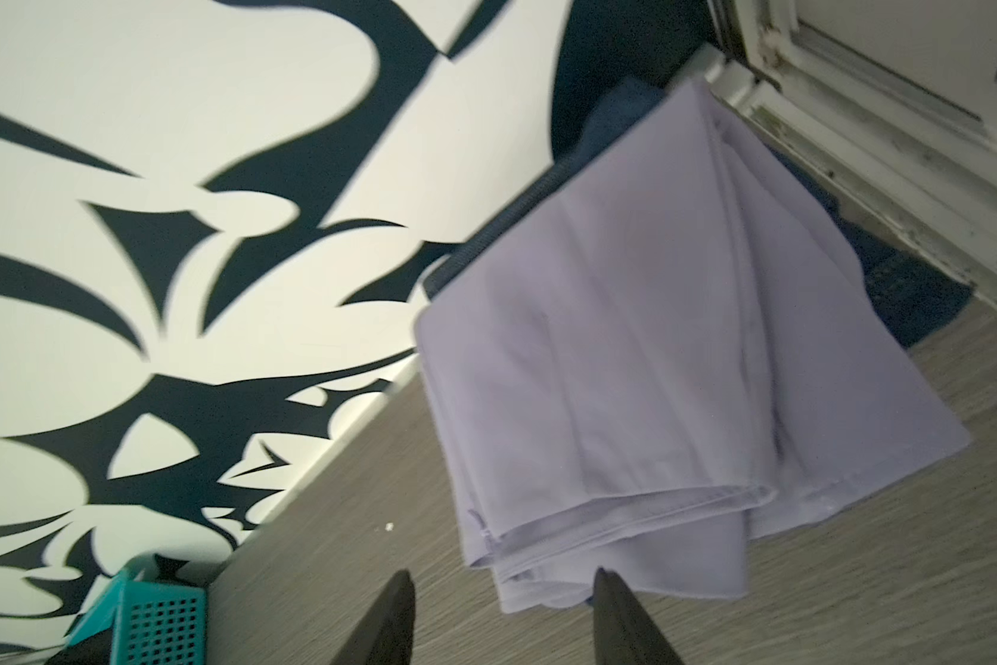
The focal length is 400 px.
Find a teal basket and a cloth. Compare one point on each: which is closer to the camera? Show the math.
Teal basket: pixel (156, 615), depth ≈ 53.1 cm
Cloth: pixel (676, 391), depth ≈ 16.8 cm
Compare the depths: 16.8 < 53.1
Answer: cloth
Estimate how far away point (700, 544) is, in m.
0.162
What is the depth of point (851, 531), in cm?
17.3
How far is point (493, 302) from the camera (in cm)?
25.1
